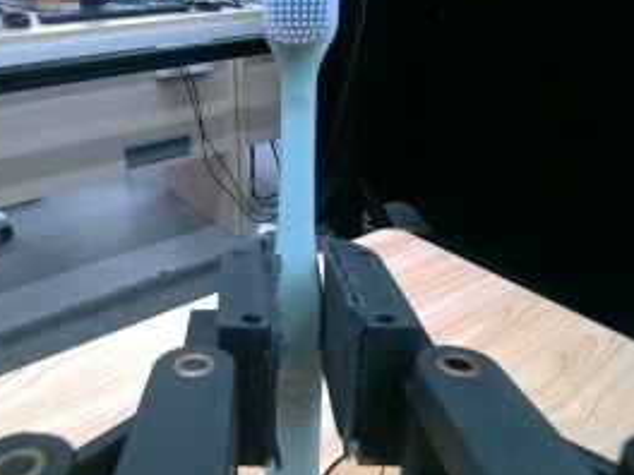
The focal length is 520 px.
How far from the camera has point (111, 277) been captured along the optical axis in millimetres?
1579

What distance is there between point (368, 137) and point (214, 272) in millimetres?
626

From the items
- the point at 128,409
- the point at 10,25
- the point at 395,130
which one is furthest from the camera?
the point at 395,130

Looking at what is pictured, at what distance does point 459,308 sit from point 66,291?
4.427 feet

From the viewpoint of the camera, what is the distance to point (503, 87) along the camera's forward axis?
129.3 cm

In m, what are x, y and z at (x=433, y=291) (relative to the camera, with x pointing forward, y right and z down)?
(0.515, 0.108, 0.052)

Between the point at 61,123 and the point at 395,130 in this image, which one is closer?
the point at 61,123

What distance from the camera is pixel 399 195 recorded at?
1.655 metres

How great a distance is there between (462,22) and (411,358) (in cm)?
140.4

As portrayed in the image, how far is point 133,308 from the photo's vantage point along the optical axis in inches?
57.32

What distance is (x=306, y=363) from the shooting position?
0.343 feet

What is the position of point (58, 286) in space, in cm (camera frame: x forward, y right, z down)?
(152.3, -80.3, 15.2)

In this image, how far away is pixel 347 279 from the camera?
93 millimetres

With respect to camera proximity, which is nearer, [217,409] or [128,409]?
[217,409]

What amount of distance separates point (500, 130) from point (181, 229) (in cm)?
110.1

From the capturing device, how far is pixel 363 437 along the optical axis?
3.24 inches

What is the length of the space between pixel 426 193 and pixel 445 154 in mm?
139

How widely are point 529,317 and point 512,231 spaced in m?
0.949

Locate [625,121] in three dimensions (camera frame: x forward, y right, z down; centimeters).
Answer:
(110.8, 59.1, -22.5)

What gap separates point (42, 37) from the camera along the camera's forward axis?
1.128 metres

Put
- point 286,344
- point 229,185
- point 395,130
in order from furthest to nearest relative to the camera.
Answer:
point 229,185 → point 395,130 → point 286,344

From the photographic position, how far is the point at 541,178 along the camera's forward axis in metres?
1.281
